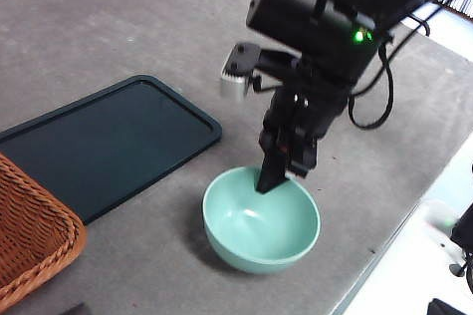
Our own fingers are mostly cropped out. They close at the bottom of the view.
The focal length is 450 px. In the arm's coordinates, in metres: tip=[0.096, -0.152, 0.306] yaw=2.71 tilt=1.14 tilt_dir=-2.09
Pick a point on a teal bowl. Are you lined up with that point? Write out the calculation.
Teal bowl: at (261, 217)
Spot straight below the gripper: below the image
Offset right in the image ≈ 0.046 m
Offset up in the image ≈ 0.276 m
Image right, in the arm's axes = (cos(yaw), sin(yaw)) = (cos(2.71), sin(2.71)) = (-0.908, 0.418)
Image up, in the arm's axes = (-sin(yaw), cos(yaw)) = (-0.418, -0.908)
Move = offset right × image right + offset up × image up = 0.046 × (-0.908, 0.418) + 0.276 × (-0.418, -0.908) = (-0.157, -0.231) m
Target = tip + move = (0.096, -0.152) + (-0.157, -0.231) = (-0.061, -0.383) m
Length of the move = √((-0.157)² + (-0.231)²) = 0.279 m
Lined up (within 0.02 m)? 0.279 ≥ 0.02, so no
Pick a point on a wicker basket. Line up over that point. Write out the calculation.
Wicker basket: at (5, 219)
Spot straight below the gripper: below the image
Offset right in the image ≈ -0.204 m
Offset up in the image ≈ 0.231 m
Image right, in the arm's axes = (cos(yaw), sin(yaw)) = (cos(2.71), sin(2.71)) = (-0.908, 0.418)
Image up, in the arm's axes = (-sin(yaw), cos(yaw)) = (-0.418, -0.908)
Move = offset right × image right + offset up × image up = -0.204 × (-0.908, 0.418) + 0.231 × (-0.418, -0.908) = (0.089, -0.295) m
Target = tip + move = (0.096, -0.152) + (0.089, -0.295) = (0.185, -0.447) m
Length of the move = √(0.089² + (-0.295)²) = 0.308 m
Lined up already (within 0.02 m)? 0.308 ≥ 0.02, so no
